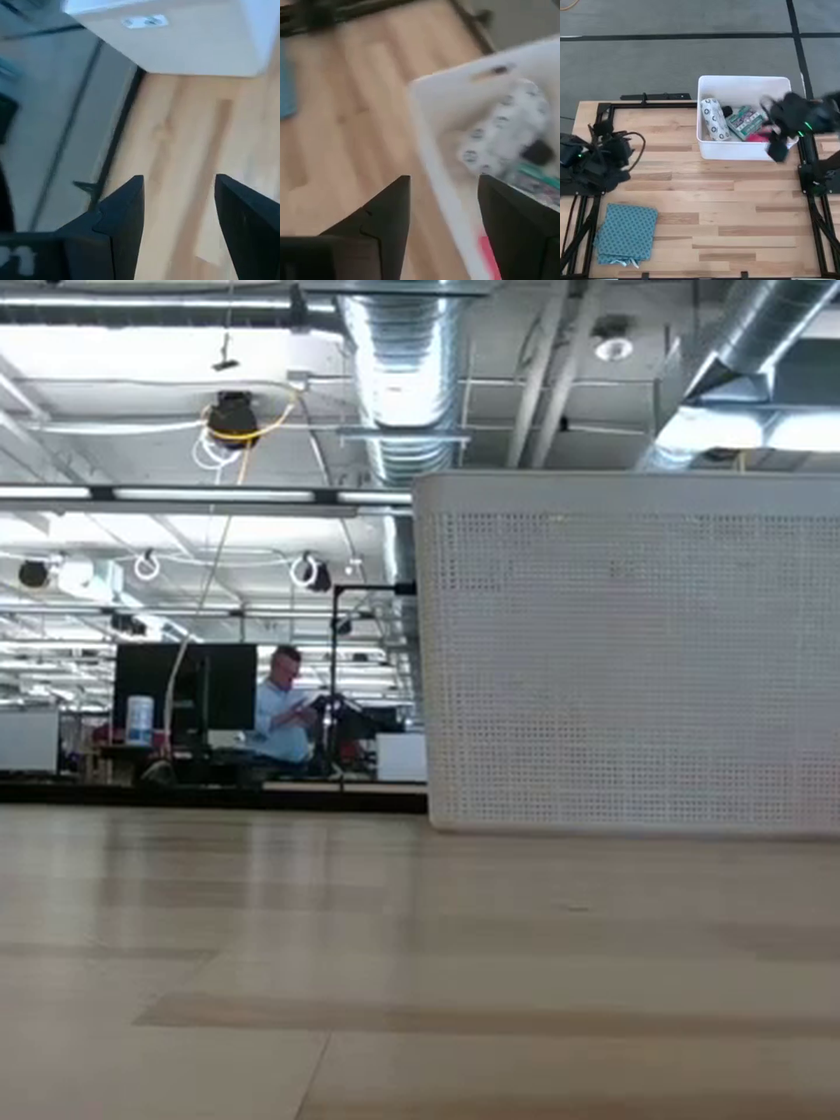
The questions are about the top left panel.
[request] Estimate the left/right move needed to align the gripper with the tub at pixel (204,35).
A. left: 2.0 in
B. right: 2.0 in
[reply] B
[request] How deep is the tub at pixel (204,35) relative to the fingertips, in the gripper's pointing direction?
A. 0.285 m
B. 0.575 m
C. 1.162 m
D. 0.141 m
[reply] A
